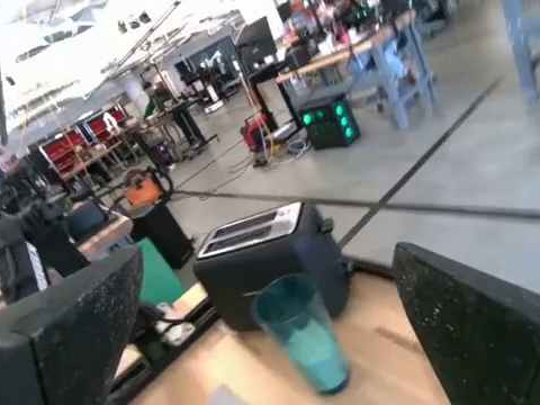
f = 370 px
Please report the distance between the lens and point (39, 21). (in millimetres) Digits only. 4360
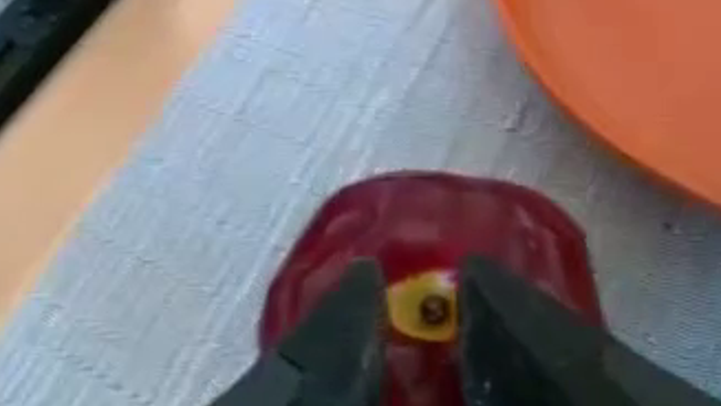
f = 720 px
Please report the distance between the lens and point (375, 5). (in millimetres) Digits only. 259
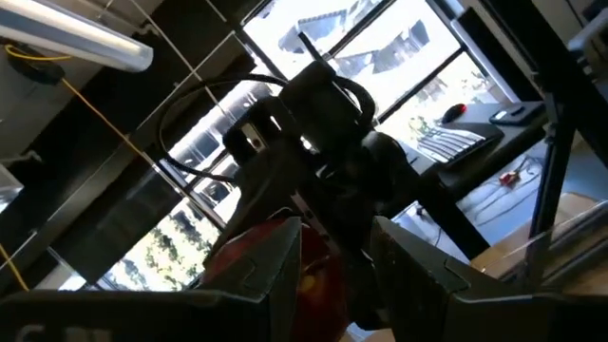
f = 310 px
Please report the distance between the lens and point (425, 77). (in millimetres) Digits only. 3217
